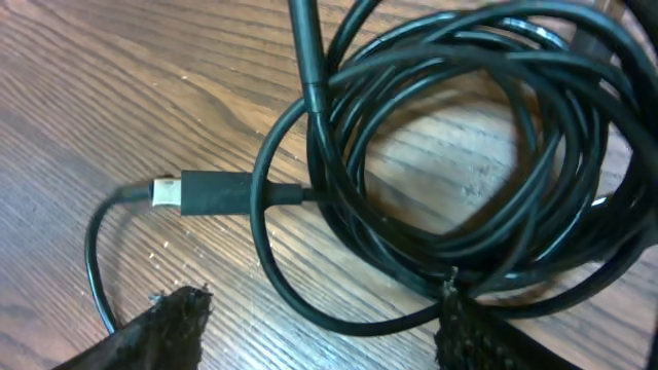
Aligning the claw with the plug at pixel x=211, y=192 in the end effector's frame takes 3.1 centimetres to the left and 3.2 centimetres up.
In the gripper's forward direction, the gap from the tips to the coil at pixel x=452, y=154 measures 5.6 centimetres.
To point straight at the coil at pixel x=452, y=154, the robot's hand shifts in its camera picture up.
The camera is separated from the plug at pixel x=211, y=192 by 8.9 centimetres.
The side-to-side move that centers the gripper on the coil at pixel x=452, y=154 is 5.1 centimetres to the right.
